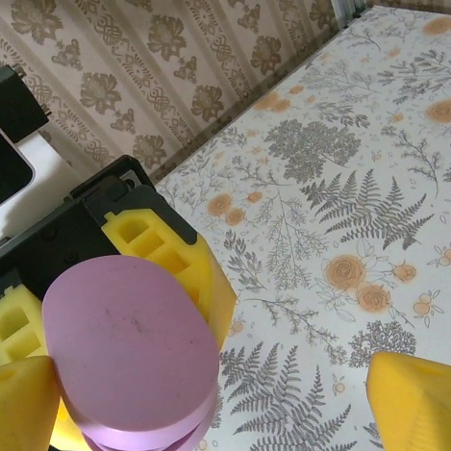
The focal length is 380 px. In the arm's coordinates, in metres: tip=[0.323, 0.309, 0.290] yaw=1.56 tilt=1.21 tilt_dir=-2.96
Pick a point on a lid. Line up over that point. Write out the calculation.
Lid: pixel (131, 356)
Going straight down, the gripper lands at: (215, 373)
Error right in the picture ≈ -0.017 m
Error up in the picture ≈ 0.004 m
Picture right, in the arm's axes = (cos(yaw), sin(yaw)) = (cos(1.56), sin(1.56)) = (0.011, 1.000)
Picture up, in the arm's axes = (-sin(yaw), cos(yaw)) = (-1.000, 0.011)
Move = error right * picture right + error up * picture up = -0.017 * (0.011, 1.000) + 0.004 * (-1.000, 0.011) = (-0.004, -0.017) m
Goal = tip + move = (0.323, 0.309) + (-0.004, -0.017) = (0.319, 0.292) m
Length of the move = sqrt((-0.004)^2 + (-0.017)^2) = 0.017 m
Lined up to begin with (within 0.02 m)? 0.017 < 0.02, so yes
